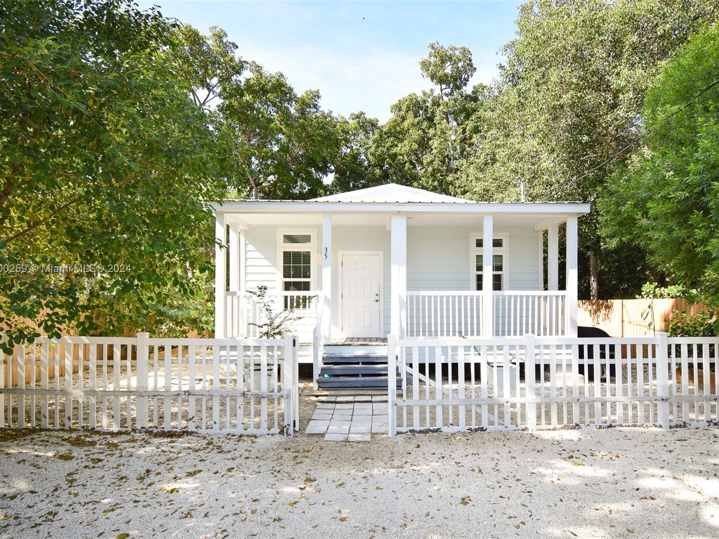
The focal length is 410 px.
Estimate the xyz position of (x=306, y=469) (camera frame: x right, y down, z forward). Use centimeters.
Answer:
(-50, 191, 395)

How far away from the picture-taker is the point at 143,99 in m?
4.01

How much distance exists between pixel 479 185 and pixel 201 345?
14927 mm

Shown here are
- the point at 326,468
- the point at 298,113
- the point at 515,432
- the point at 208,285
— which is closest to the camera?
the point at 326,468

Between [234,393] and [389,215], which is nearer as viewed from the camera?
[234,393]

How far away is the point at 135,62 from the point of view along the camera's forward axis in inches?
164

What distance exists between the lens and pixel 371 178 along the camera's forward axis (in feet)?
76.2

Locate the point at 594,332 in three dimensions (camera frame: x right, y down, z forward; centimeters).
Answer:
(524, 141, 899)

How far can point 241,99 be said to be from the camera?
59.6 ft

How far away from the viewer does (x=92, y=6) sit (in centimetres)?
456

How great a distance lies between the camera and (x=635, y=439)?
14.8 ft

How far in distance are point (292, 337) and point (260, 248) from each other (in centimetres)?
526

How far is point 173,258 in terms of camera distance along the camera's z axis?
464 centimetres

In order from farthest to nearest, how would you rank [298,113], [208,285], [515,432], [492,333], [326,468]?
[298,113]
[208,285]
[492,333]
[515,432]
[326,468]

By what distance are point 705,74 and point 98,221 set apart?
7555mm

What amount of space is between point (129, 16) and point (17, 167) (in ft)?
7.08

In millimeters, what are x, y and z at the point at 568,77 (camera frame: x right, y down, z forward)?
(6137, -5650, 11882)

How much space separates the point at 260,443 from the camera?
4.64 m

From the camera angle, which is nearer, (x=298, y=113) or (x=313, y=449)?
(x=313, y=449)

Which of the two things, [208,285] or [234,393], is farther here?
[208,285]

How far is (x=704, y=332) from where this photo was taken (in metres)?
7.32

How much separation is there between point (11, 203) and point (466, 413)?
587cm

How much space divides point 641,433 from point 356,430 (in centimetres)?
333
